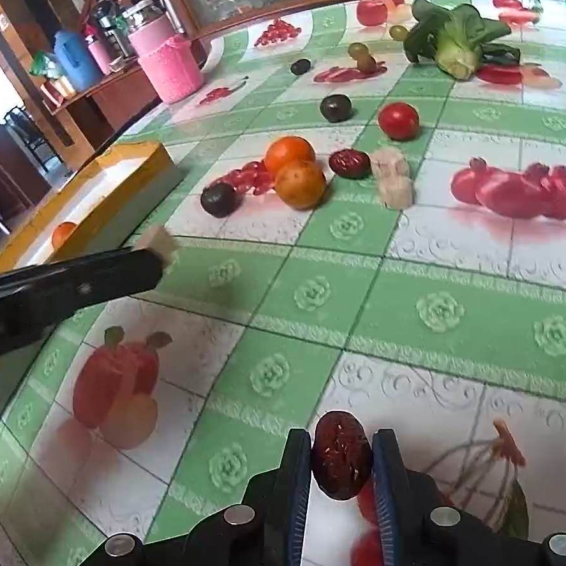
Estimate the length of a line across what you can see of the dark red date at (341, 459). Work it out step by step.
Actual size ≈ 3.0 cm
Opposite edges: (341, 410), (341, 501)
Size in pixels = 501 - 410 = 91 px
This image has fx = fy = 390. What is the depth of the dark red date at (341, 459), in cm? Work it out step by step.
Distance from the camera = focal length · actual size / size in pixels = 390 · 3.0 / 91 = 12.9 cm
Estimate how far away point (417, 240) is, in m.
0.210
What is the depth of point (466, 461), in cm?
14.3
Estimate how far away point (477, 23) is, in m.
0.289
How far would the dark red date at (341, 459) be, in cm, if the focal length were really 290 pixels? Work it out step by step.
Distance from the camera = focal length · actual size / size in pixels = 290 · 3.0 / 91 = 9.6 cm
